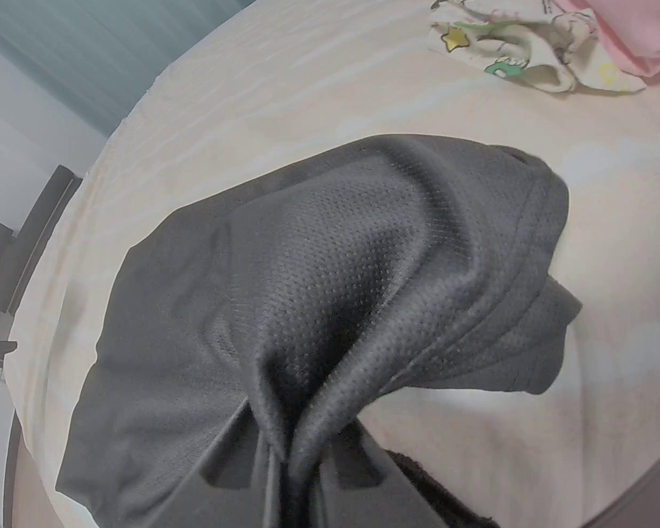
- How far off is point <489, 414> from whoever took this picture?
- Somewhere near 8.4 cm.
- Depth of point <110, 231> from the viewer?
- Looks like 31.8 cm.
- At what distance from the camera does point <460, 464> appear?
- 8.1 cm, roughly.
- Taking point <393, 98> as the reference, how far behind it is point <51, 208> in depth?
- Roughly 125.9 cm.
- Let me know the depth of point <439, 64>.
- About 15.9 cm from the camera.
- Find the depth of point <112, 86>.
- 131.1 cm.
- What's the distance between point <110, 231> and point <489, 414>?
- They're about 44.4 cm apart.
